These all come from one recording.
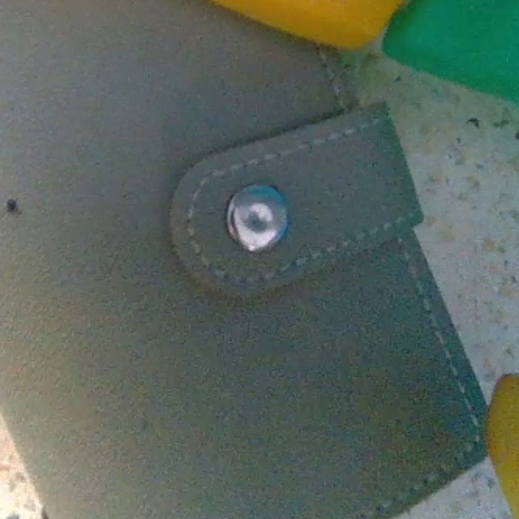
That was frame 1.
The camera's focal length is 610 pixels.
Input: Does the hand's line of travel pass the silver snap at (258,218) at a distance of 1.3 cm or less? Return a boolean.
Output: false
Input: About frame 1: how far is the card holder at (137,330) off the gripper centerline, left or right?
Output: 0.9 cm left
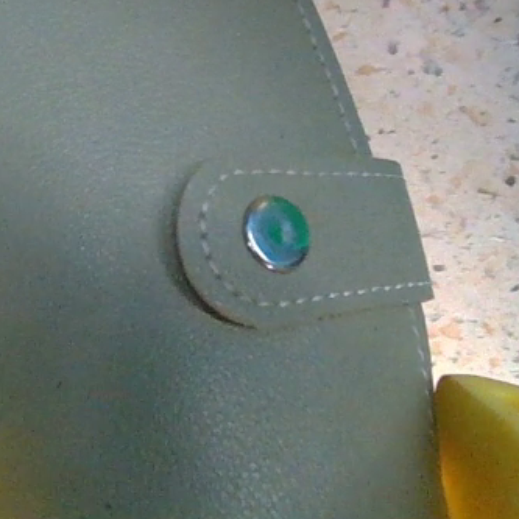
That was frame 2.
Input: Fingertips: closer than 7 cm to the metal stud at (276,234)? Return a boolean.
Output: true
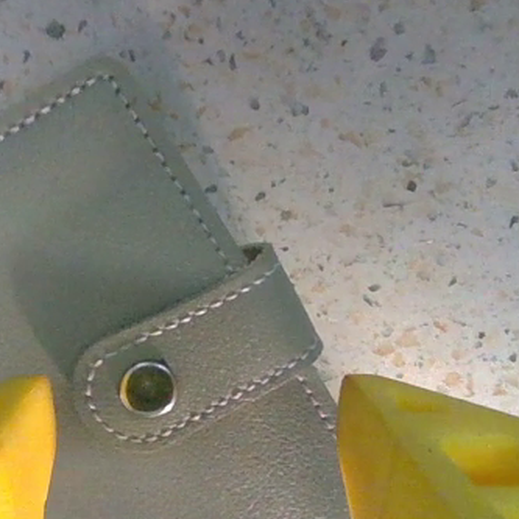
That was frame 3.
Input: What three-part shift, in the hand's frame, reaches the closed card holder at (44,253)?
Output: 2.6 cm left, 1.3 cm up, 2.3 cm forward
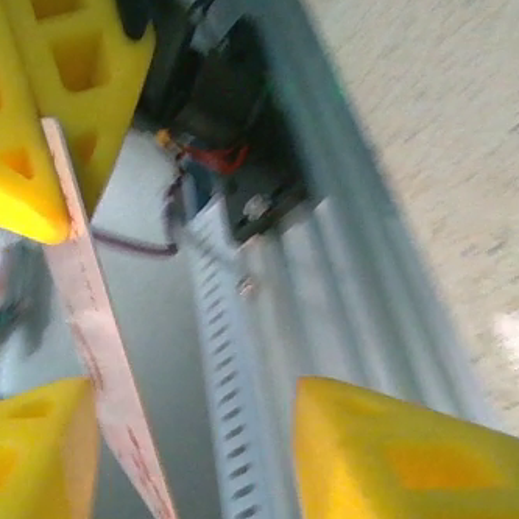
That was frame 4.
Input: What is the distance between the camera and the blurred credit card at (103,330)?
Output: 11.5 cm
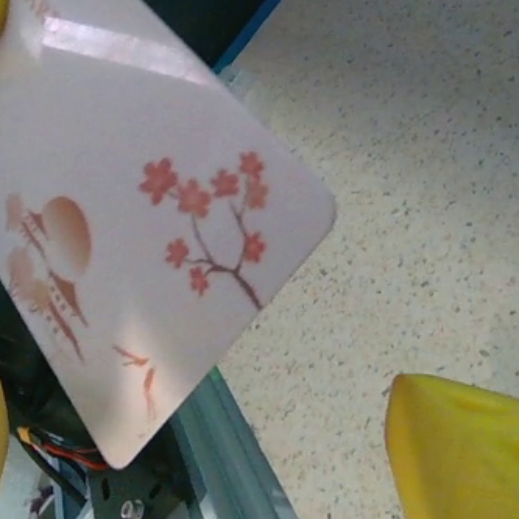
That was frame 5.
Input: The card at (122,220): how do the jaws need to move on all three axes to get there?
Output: 1.0 cm left, 3.1 cm up, 0.3 cm forward
